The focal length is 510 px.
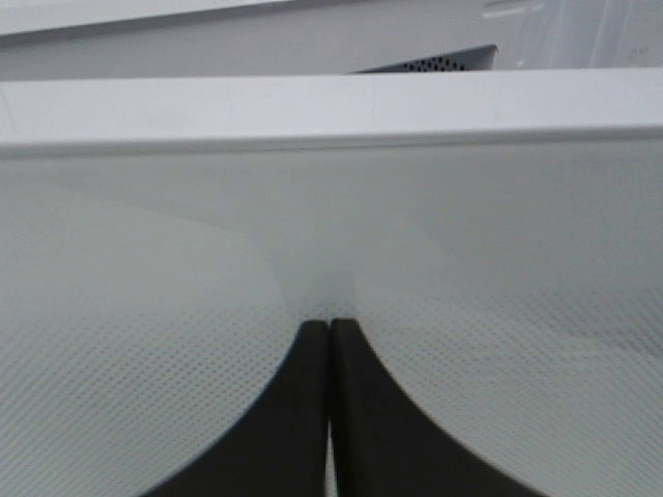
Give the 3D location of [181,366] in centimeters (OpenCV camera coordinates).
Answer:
(-3.6, 3.4, 12.5)

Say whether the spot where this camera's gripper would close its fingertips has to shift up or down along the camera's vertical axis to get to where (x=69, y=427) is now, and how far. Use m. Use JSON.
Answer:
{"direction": "down", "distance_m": 0.019}

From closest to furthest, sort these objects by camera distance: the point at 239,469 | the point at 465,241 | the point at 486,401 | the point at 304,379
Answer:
the point at 239,469, the point at 304,379, the point at 465,241, the point at 486,401

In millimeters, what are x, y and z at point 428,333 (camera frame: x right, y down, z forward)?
(24, 27, 126)

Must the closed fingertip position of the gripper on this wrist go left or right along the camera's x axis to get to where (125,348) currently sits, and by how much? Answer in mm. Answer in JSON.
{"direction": "left", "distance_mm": 48}

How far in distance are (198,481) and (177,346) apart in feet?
0.21

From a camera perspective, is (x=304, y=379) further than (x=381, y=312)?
No

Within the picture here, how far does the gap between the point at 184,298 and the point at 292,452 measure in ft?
0.19

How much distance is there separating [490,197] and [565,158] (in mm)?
16

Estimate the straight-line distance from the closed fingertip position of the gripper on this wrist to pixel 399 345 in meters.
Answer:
0.02

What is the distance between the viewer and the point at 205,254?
111 mm

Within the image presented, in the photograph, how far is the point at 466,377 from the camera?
0.13m

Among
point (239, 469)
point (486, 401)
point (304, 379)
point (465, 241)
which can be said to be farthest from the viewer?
point (486, 401)

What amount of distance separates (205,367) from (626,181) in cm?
10.4

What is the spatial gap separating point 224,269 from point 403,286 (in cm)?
4.1

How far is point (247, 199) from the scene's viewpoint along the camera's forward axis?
10.6 centimetres

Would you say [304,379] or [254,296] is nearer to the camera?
[304,379]

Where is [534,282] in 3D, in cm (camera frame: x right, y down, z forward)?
(4.8, 1.3, 12.0)

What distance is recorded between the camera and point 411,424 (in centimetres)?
7.6

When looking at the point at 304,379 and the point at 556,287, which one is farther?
the point at 556,287

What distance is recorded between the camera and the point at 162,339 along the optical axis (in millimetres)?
120

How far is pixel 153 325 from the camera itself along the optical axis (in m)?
0.12

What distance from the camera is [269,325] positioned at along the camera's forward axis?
12.1 centimetres

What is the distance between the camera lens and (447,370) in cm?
13.2

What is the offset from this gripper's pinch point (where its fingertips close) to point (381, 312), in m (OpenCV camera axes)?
(0.013, -0.011, 0.001)

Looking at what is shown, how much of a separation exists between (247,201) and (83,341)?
5.3 centimetres

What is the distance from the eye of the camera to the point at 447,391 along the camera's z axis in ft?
0.44
